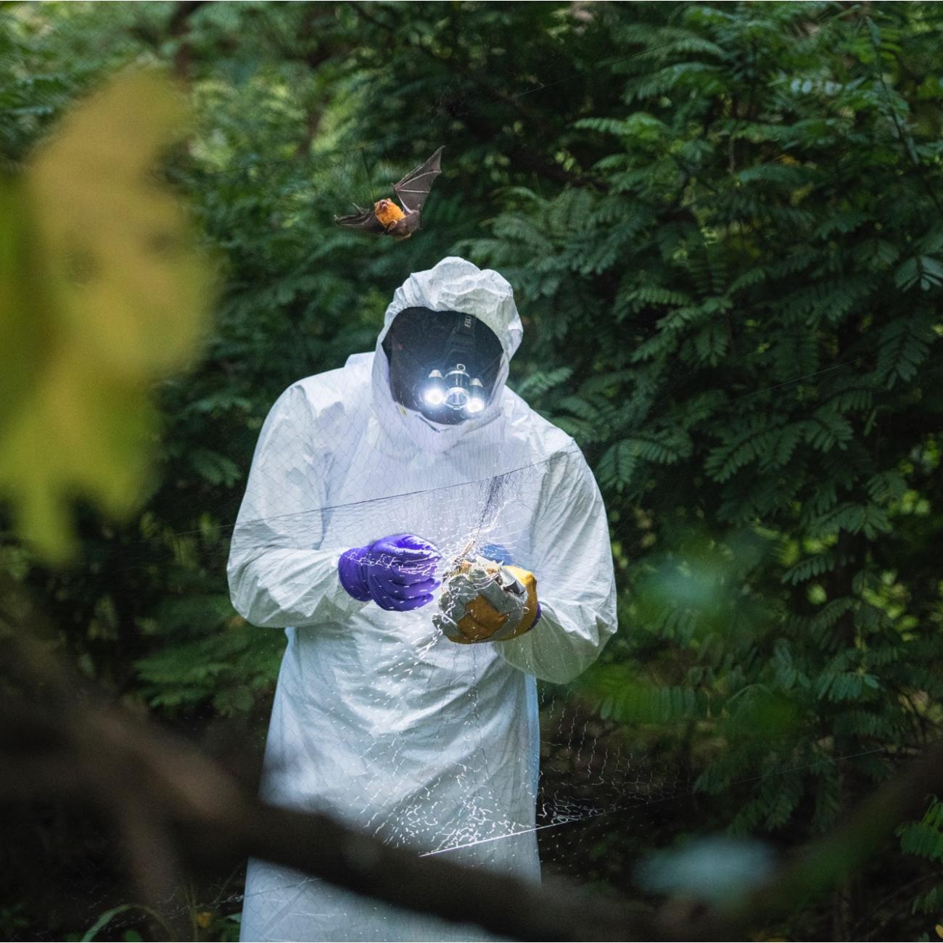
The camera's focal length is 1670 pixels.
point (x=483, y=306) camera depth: 2.78 m
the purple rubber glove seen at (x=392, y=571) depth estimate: 2.54 m
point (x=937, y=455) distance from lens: 3.93 m
